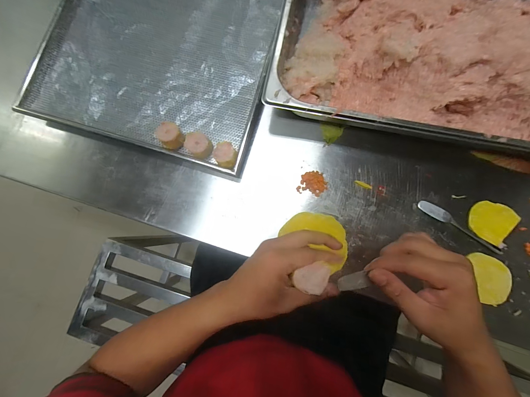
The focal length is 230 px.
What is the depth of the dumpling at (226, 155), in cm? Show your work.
Edges: (225, 141), (225, 168)
True size ~ 4.6 cm
Apparent size = 168 - 141 = 27 px
Depth = focal length * true size / apparent size = 230 * 4.6 / 27 = 39.2 cm
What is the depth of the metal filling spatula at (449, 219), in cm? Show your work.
Edges: (417, 204), (502, 252)
True size ~ 15.6 cm
Apparent size = sqrt((502 - 417)**2 + (252 - 204)**2) = 98 px
Depth = focal length * true size / apparent size = 230 * 15.6 / 98 = 36.6 cm
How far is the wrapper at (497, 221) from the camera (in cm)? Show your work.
Edges: (472, 206), (509, 233)
True size ~ 7.3 cm
Apparent size = sqrt((509 - 472)**2 + (233 - 206)**2) = 46 px
Depth = focal length * true size / apparent size = 230 * 7.3 / 46 = 36.5 cm
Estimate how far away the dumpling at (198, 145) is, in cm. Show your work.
Edges: (183, 145), (213, 145)
True size ~ 5.1 cm
Apparent size = 213 - 183 = 30 px
Depth = focal length * true size / apparent size = 230 * 5.1 / 30 = 39.1 cm
